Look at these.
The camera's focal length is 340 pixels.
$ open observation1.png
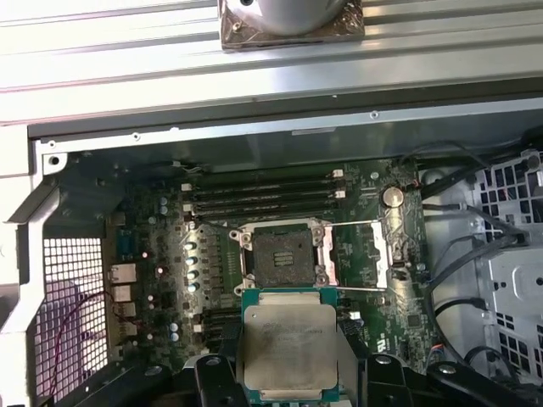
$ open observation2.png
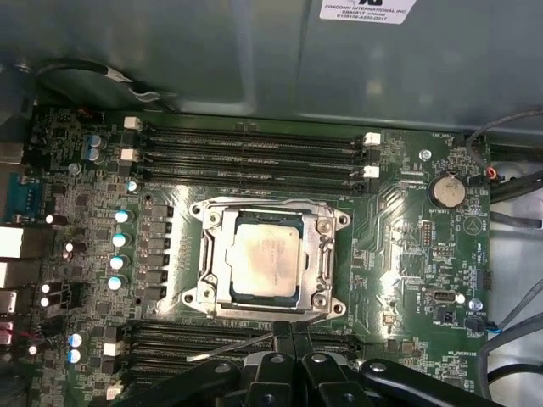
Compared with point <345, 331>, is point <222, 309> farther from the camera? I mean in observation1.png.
Yes.
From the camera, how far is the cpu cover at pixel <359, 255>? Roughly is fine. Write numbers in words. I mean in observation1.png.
Three hundred thirty-three millimetres.
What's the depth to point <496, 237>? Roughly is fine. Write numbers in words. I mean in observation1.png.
Three hundred twenty-three millimetres.
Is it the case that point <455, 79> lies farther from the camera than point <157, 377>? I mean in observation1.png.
Yes.
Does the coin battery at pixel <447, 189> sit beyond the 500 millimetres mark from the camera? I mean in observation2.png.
No.
